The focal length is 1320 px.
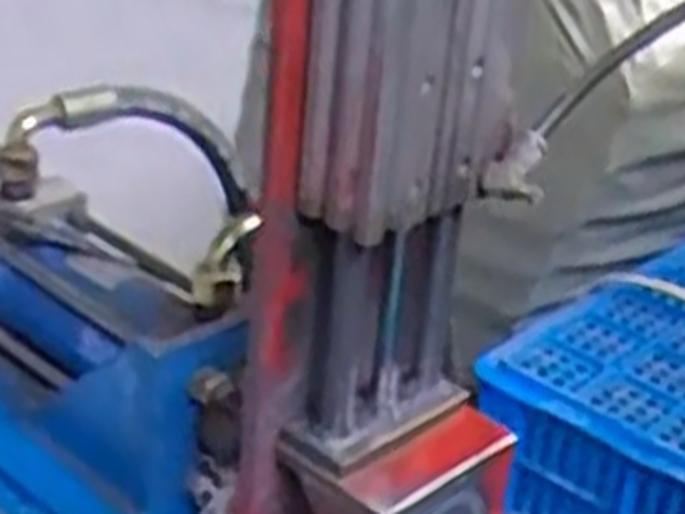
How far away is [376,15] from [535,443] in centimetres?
62.9

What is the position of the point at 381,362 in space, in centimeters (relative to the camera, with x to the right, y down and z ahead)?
(1.7, 4.7, 58.0)

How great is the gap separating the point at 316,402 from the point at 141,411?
4.21 inches

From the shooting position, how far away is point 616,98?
0.938m

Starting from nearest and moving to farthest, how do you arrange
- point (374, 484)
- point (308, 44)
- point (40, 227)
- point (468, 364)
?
point (308, 44), point (374, 484), point (40, 227), point (468, 364)

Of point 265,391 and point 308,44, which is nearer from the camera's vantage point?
point 308,44

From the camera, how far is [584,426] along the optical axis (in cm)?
99.4

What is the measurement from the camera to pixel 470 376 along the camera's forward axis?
1074 millimetres

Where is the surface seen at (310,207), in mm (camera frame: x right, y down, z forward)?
(-12, -19, 514)

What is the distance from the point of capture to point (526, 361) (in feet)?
3.562

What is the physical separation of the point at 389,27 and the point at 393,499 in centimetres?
21.1

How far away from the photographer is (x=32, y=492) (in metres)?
0.680

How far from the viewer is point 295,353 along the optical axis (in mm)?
567

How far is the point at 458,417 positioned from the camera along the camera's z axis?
23.68 inches

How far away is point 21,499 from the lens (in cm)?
67.8

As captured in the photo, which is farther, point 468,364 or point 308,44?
point 468,364

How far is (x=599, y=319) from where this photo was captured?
44.89 inches

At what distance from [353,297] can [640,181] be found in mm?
549

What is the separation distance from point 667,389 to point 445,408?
500 millimetres

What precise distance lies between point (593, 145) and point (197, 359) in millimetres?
435

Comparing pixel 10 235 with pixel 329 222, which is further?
pixel 10 235

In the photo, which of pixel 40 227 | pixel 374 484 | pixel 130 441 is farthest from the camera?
pixel 40 227

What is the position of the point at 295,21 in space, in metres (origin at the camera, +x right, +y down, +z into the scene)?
(-0.016, -0.083, 0.464)
